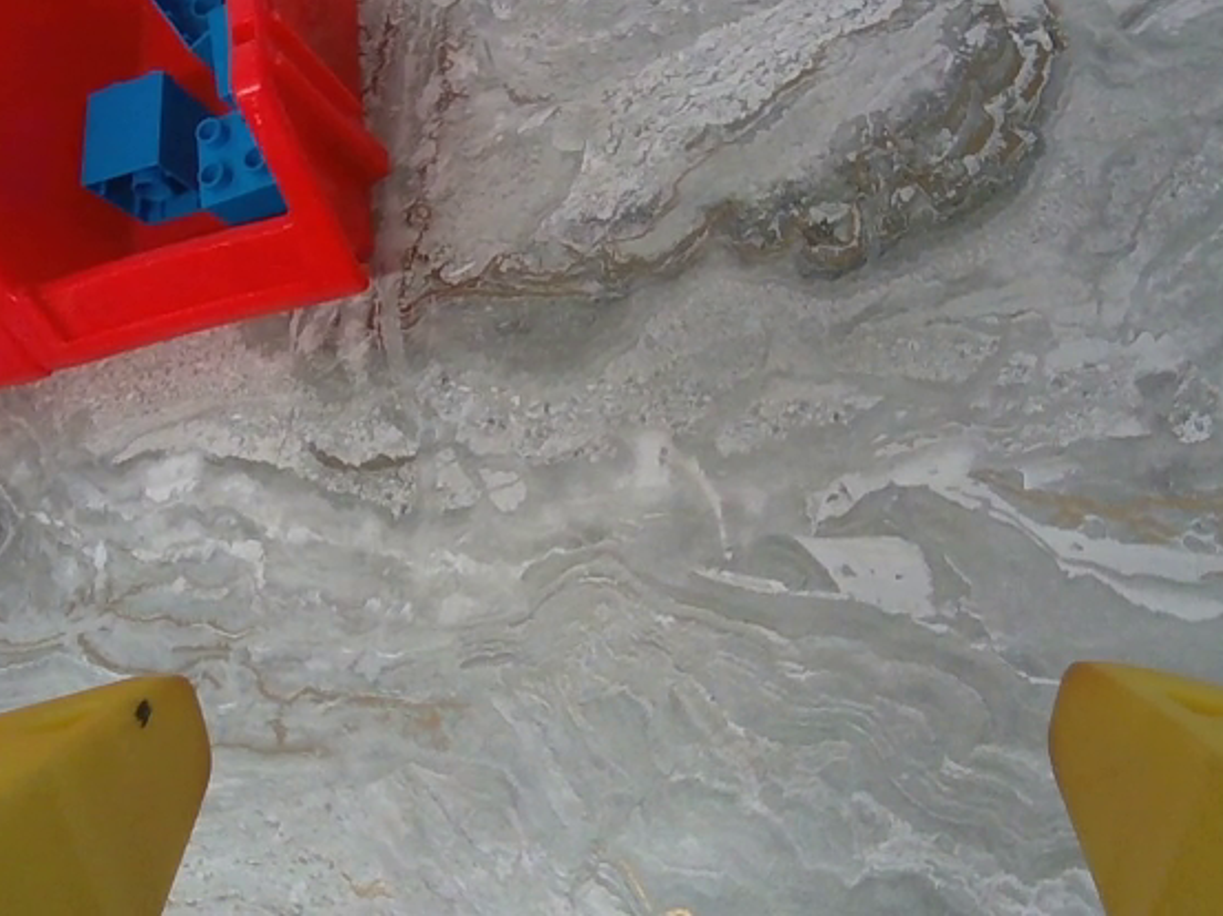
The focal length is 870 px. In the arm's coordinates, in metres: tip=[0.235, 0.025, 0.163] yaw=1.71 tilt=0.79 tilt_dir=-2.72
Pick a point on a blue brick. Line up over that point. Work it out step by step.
Blue brick: pixel (142, 120)
Spot straight below the gripper: (781, 683)
Error right in the image ≈ -0.200 m
Error up in the image ≈ 0.187 m
Image right, in the arm's axes = (cos(yaw), sin(yaw)) = (cos(1.71), sin(1.71)) = (-0.139, 0.990)
Image up, in the arm's axes = (-sin(yaw), cos(yaw)) = (-0.990, -0.139)
Move = error right × image right + error up × image up = -0.200 × (-0.139, 0.990) + 0.187 × (-0.990, -0.139) = (-0.157, -0.224) m
Target = tip + move = (0.235, 0.025) + (-0.157, -0.224) = (0.078, -0.199) m
Distance to move = √((-0.157)² + (-0.224)²) = 0.274 m
Lined up already (within 0.02 m)? 0.274 ≥ 0.02, so no
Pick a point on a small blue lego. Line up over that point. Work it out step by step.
Small blue lego: pixel (242, 195)
Spot straight below the gripper: (781, 683)
Error right in the image ≈ -0.152 m
Error up in the image ≈ 0.148 m
Image right, in the arm's axes = (cos(yaw), sin(yaw)) = (cos(1.71), sin(1.71)) = (-0.139, 0.990)
Image up, in the arm's axes = (-sin(yaw), cos(yaw)) = (-0.990, -0.139)
Move = error right × image right + error up × image up = -0.152 × (-0.139, 0.990) + 0.148 × (-0.990, -0.139) = (-0.125, -0.171) m
Target = tip + move = (0.235, 0.025) + (-0.125, -0.171) = (0.110, -0.146) m
Distance to move = √((-0.125)² + (-0.171)²) = 0.212 m
Lined up already (within 0.02 m)? 0.212 ≥ 0.02, so no
